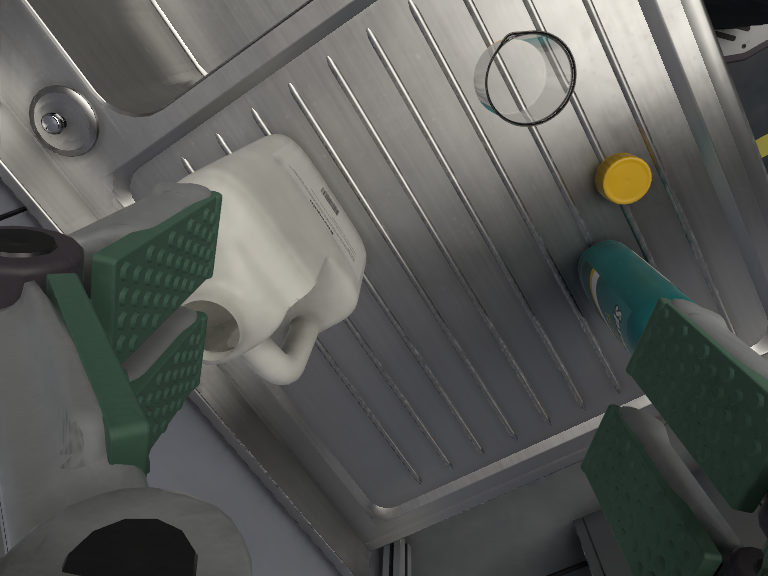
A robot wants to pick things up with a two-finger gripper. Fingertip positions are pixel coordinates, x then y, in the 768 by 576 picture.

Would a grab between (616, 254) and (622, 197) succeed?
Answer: No

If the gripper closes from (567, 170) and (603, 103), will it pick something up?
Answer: No

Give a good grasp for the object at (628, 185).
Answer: [[599, 207], [639, 145]]

